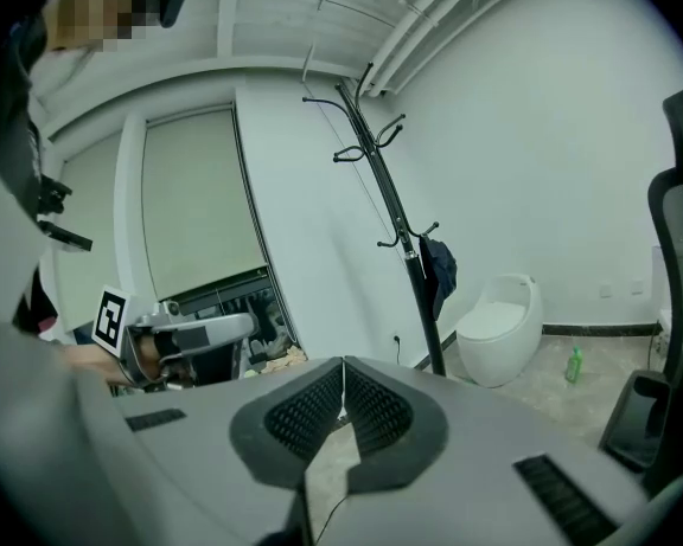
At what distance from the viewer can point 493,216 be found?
119.2cm

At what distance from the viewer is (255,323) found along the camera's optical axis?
0.592 ft

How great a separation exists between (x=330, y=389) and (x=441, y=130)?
2.048 metres

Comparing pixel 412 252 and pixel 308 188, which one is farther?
pixel 308 188

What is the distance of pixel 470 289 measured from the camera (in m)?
1.555

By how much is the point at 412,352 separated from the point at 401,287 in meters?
0.528

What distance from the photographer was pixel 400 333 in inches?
49.88

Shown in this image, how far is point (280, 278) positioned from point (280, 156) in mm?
807

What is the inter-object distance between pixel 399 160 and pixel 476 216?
0.864 meters

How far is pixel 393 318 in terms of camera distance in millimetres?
1253

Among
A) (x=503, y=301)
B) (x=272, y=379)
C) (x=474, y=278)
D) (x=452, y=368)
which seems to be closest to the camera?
(x=272, y=379)

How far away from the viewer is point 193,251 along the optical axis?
0.961m

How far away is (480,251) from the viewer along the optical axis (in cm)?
137.6

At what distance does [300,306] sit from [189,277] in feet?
2.473

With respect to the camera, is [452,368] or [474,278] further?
[474,278]

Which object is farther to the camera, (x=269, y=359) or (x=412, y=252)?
(x=269, y=359)

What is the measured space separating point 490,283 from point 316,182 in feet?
4.686

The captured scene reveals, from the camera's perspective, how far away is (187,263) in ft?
3.088

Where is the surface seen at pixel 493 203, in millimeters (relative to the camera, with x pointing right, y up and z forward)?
(1253, 573, 1158)

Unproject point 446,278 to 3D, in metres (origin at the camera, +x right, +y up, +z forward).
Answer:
(0.342, -0.020, 0.537)

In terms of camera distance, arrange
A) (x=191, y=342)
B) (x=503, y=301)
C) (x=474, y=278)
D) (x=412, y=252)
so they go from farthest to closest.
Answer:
(x=474, y=278)
(x=503, y=301)
(x=412, y=252)
(x=191, y=342)

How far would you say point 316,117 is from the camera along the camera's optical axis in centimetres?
116.1

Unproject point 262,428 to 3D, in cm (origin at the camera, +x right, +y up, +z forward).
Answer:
(-2.6, -5.2, 4.6)
